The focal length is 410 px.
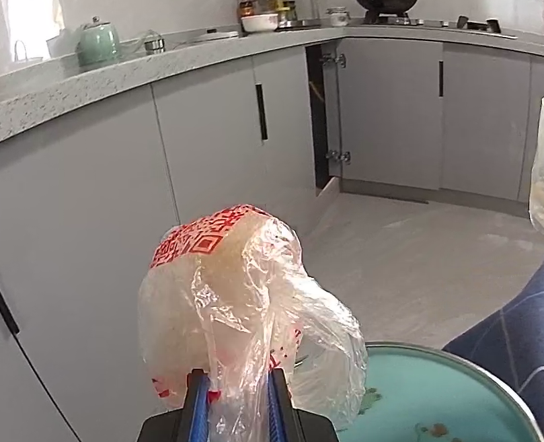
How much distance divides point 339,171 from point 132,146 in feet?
4.60

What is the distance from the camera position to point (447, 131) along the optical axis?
1645mm

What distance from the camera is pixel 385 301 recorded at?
125.9cm

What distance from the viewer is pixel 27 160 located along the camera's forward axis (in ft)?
1.50

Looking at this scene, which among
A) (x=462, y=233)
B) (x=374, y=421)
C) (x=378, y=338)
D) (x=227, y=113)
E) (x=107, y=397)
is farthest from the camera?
(x=462, y=233)

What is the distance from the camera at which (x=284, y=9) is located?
6.690 feet

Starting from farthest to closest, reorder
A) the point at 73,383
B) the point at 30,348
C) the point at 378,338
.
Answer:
the point at 378,338, the point at 73,383, the point at 30,348

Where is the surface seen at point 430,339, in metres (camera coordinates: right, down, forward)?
(0.460, 0.324, 1.098)

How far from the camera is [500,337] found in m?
0.31

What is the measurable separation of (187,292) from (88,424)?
25.02 inches

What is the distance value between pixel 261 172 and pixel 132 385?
631 mm

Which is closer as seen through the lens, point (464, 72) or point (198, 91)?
point (198, 91)

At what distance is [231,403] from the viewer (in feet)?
0.34

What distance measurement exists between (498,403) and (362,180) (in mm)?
1722

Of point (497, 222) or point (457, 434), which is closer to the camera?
point (457, 434)

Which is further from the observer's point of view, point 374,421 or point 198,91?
point 198,91

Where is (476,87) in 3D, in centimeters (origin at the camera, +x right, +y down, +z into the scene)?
(84.2, -57.2, 150.7)

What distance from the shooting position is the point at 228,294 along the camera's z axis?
11.7cm

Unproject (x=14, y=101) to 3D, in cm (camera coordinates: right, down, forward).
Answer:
(-29.3, -15.1, 40.4)

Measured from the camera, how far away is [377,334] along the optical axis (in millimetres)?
1131

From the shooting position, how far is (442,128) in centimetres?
164.7

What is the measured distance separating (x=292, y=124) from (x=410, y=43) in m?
0.73

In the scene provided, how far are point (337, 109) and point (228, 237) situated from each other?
5.809 feet
